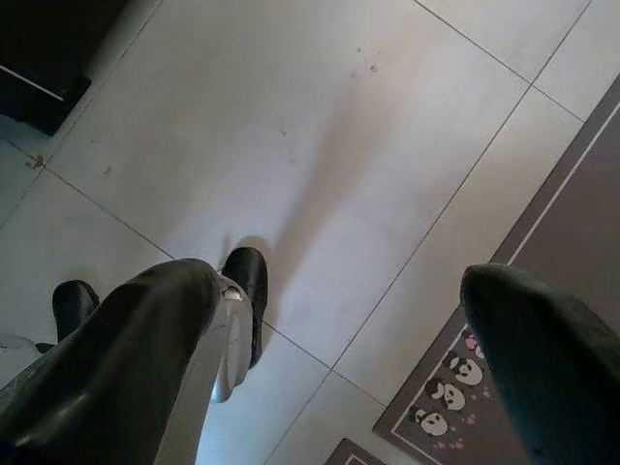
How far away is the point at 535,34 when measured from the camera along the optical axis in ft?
2.123

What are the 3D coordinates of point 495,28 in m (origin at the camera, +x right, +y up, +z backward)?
(0.306, 0.329, -0.644)

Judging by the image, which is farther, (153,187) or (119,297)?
(153,187)

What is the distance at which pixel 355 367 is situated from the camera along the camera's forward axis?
0.654m

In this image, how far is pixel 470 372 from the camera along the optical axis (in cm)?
63.7

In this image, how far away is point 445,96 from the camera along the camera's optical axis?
2.120ft

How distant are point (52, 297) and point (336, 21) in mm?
636

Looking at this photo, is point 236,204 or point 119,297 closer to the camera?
point 119,297

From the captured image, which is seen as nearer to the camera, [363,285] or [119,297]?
[119,297]

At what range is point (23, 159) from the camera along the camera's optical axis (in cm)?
63.6

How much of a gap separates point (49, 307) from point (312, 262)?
0.437m

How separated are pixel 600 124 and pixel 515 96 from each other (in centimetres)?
15.4

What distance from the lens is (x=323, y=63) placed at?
637mm

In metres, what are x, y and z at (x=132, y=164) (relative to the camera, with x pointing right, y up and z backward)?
(-0.291, 0.104, -0.639)

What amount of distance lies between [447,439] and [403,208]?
0.385 metres

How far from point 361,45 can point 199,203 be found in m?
0.371

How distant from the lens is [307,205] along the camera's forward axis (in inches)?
25.30

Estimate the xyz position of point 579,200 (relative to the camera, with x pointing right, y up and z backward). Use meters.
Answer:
(0.455, 0.047, -0.659)

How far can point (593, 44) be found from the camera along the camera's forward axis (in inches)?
25.65

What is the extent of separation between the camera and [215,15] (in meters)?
0.631

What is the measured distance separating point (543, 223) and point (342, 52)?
1.447ft
